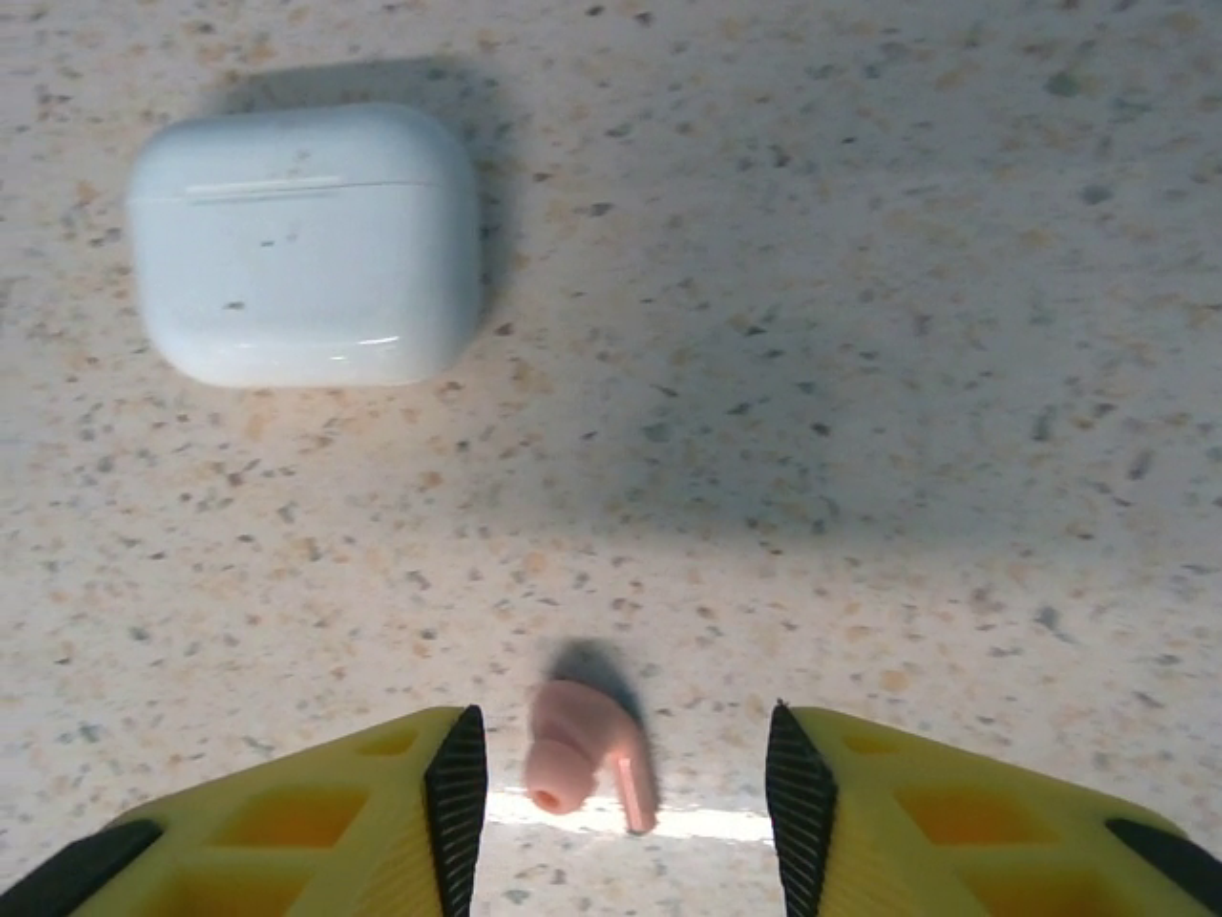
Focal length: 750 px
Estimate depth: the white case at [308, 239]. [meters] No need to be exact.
0.11 meters.
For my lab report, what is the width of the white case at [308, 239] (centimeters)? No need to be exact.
6 centimeters.
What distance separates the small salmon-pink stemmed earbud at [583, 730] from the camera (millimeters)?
130 millimeters.
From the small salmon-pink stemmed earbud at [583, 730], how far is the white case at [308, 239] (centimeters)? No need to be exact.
9 centimeters.
